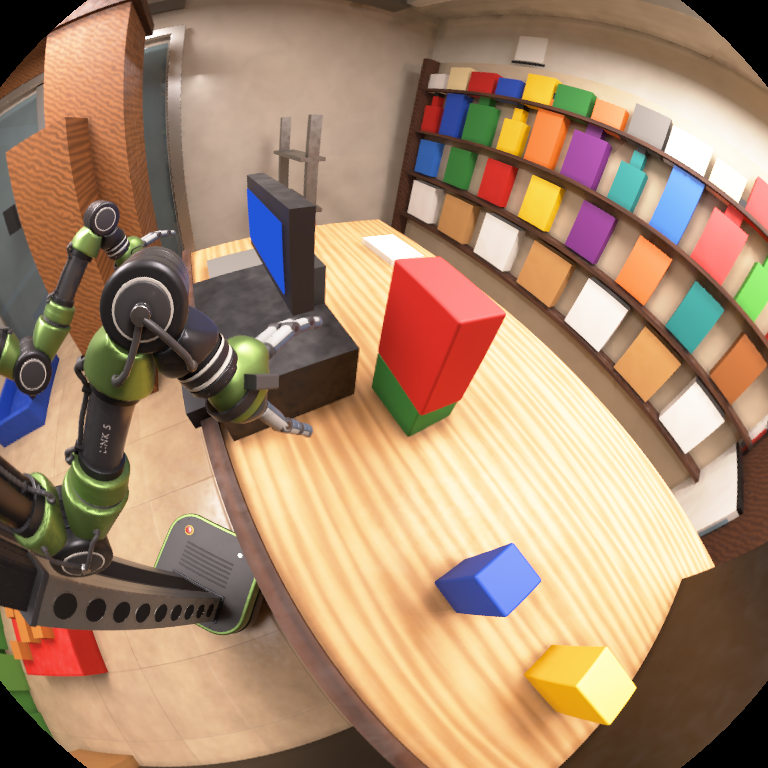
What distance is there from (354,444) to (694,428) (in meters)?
2.21

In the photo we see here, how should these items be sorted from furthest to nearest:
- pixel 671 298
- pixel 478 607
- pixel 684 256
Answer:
pixel 671 298 > pixel 684 256 > pixel 478 607

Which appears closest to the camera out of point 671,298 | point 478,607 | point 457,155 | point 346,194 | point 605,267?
point 478,607

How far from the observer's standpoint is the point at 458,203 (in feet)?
7.52

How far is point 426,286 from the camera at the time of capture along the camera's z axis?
0.41 meters

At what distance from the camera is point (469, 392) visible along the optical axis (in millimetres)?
752

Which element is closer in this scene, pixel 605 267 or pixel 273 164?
pixel 605 267

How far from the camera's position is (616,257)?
143.5cm

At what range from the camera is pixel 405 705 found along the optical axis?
10.91 inches

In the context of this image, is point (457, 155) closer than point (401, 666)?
No

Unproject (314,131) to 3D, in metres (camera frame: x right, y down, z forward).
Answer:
(-0.453, -1.645, 1.367)

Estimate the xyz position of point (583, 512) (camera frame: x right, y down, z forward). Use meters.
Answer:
(0.492, 0.317, 0.556)

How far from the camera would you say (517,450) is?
654 millimetres

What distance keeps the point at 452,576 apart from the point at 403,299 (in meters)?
0.46

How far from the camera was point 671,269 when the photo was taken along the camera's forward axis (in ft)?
3.64

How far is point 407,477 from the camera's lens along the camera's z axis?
57.6cm

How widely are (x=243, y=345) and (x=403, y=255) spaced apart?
1.06 m

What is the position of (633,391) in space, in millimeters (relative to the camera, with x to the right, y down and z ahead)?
(1779, 53, 1554)

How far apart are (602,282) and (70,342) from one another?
4.84 m

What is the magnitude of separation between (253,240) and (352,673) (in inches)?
35.29

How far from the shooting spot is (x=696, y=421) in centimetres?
112.5

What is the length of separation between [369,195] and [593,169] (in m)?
2.66

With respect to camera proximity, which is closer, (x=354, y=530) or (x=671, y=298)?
(x=354, y=530)
